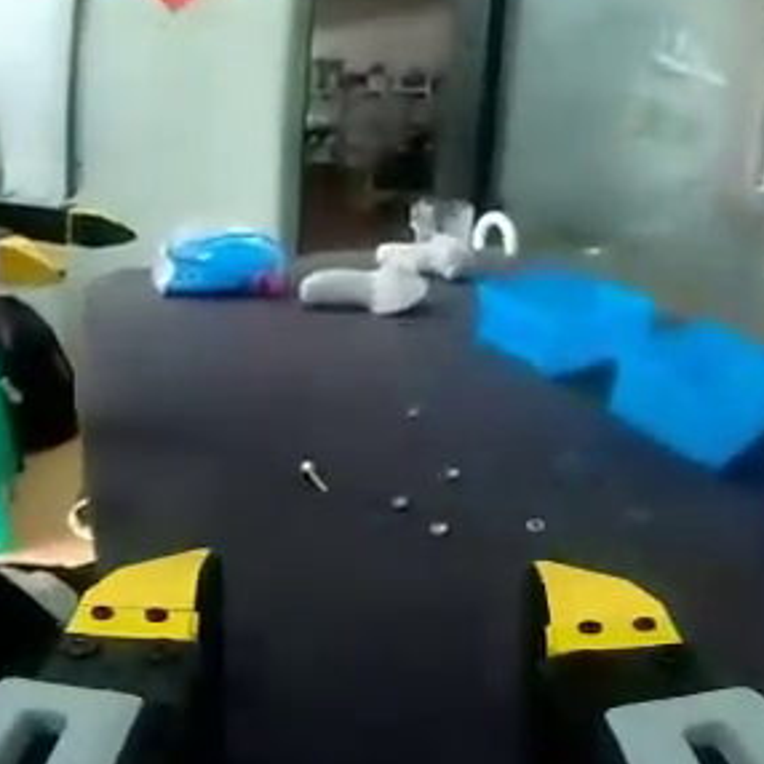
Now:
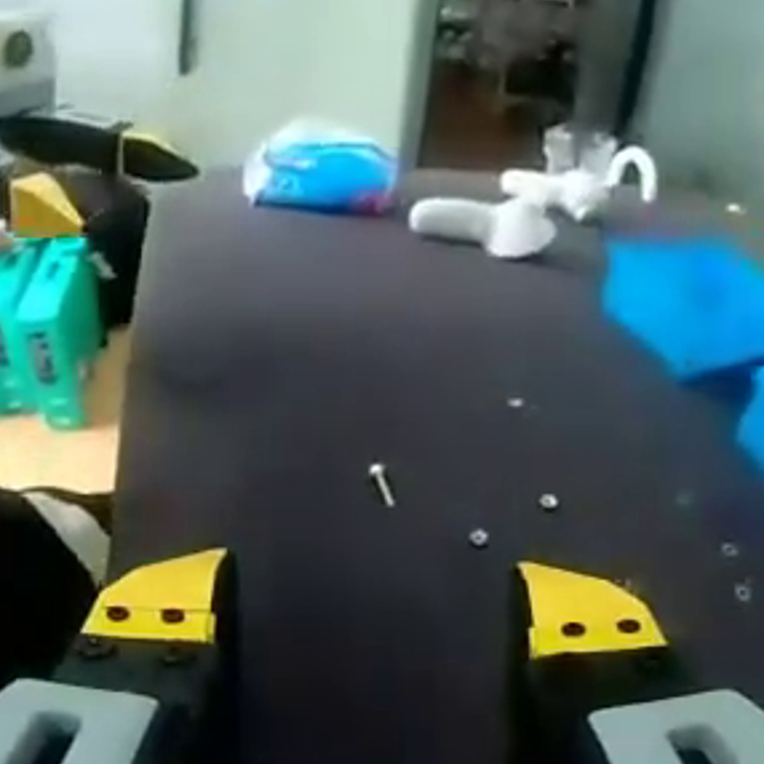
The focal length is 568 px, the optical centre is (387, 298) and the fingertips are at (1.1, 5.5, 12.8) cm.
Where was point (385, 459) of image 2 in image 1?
[314, 458]
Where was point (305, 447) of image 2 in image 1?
[248, 464]
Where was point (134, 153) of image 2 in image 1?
[82, 225]
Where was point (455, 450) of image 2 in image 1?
[370, 450]
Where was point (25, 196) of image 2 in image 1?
[9, 252]
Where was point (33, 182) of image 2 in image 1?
[13, 242]
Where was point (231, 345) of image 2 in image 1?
[170, 399]
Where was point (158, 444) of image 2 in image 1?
[125, 477]
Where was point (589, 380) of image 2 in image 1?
[472, 389]
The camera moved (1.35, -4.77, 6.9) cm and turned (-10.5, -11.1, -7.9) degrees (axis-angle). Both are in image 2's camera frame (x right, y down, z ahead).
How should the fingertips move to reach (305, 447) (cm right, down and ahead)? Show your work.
Match in image 1: (248, 464)
Lens distortion: small
Corrected for the turn = (248, 464) rotated by (10.5, 11.1, 7.9) degrees = (350, 341)
Shift in y = 341 - 447 = -106 px
Pixels from centre = 341 - 298 = 43 px
Depth = (focal length · move down - pixels from centre · move ahead) / shift = (568 · (-4.77) - 43 · 6.9) / (-106) = (-2709.36 - 296.7) / (-106) = -3006.06 / (-106) = 28.4 cm
Right of the camera ≈ -4.2 cm
Down from the camera ≈ 7.7 cm
Offset = (right, down, depth) - fingertips = (-4.2, 7.7, 28.4) - (1.1, 5.5, 12.8) = (-5.3, 2.2, 15.6) cm
Between the fingers? no
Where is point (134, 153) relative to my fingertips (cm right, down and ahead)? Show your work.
Match in image 1: (82, 225)
Lens distortion: too large to triangulate
Depth by eye ≈ 29.5 cm
Right of the camera ≈ -14.5 cm
Down from the camera ≈ -8.3 cm
Offset = (right, down, depth) - fingertips = (-14.5, -8.3, 29.5) - (1.1, 5.5, 12.8) = (-15.6, -13.8, 16.7) cm
Between the fingers? no
